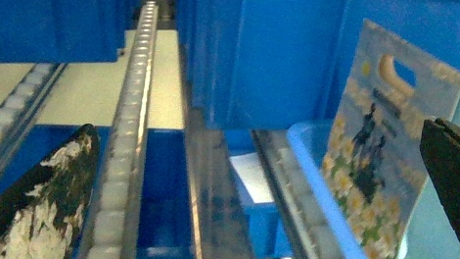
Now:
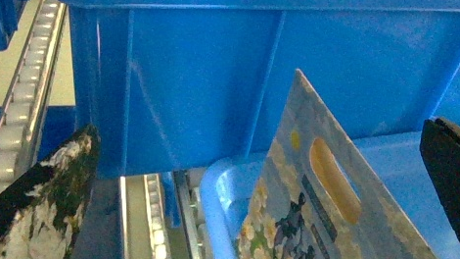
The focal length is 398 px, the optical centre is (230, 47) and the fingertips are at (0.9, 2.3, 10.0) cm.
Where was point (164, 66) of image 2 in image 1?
[265, 32]
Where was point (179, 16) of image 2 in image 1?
out of view
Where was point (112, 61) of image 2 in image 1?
[229, 23]
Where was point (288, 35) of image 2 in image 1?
[353, 12]
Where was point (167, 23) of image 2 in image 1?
out of view
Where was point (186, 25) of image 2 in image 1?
out of view
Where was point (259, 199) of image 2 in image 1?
[338, 130]
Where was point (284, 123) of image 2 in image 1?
[356, 61]
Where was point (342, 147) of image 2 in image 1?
[400, 50]
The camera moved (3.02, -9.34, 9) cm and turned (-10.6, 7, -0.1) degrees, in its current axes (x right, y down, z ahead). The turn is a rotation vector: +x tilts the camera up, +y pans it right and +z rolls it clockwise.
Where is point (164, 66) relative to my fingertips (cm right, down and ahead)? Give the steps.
In image 1: (265, 32)
Lens distortion: small
With the camera's turn undone = (265, 32) rotated by (10.6, -7, 0.1) degrees = (216, -43)
Disparity in y = -43 - 66 = -109 px
Pixels from centre = -43 - 47 = -90 px
Depth = (focal length * move down - pixels from centre * move ahead) / disparity = (398 * (-9.34) - (-90) * 9) / (-109) = (-3717.32 - (-810)) / (-109) = -2907.32 / (-109) = 26.7 cm
Right of the camera = (x - centre x) * depth / focal length = (164 - 230) * 26.7 / 398 = -4.4 cm
Down from the camera = (y - centre y) * depth / focal length = (66 - 47) * 26.7 / 398 = 1.3 cm
Offset = (right, down, depth) - fingertips = (-4.4, 1.3, 26.7) - (0.9, 2.3, 10.0) = (-5.3, -1.0, 16.7) cm
Between the fingers? no
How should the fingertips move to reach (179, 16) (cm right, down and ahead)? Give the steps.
In image 1: out of view, so can't triangulate
Estimated depth ≈ 24.4 cm
Right of the camera = (x - centre x) * depth / focal length = (179 - 230) * 24.4 / 398 = -3.1 cm
Down from the camera = (y - centre y) * depth / focal length = (16 - 47) * 24.4 / 398 = -1.9 cm
Offset = (right, down, depth) - fingertips = (-3.1, -1.9, 24.4) - (0.9, 2.3, 10.0) = (-4.0, -4.2, 14.4) cm
Between the fingers? no
